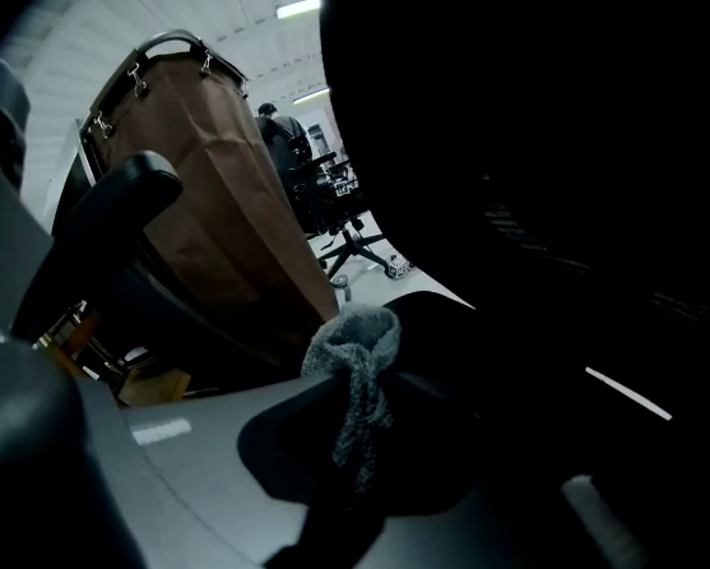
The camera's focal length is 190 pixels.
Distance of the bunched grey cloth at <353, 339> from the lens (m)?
approx. 0.107 m
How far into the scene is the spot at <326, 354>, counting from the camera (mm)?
approx. 104 mm
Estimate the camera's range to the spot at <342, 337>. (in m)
approx. 0.106 m
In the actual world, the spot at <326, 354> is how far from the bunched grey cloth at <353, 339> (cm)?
approx. 1.7 cm
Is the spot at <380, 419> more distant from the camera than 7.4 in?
no
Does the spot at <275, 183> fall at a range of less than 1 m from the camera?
yes
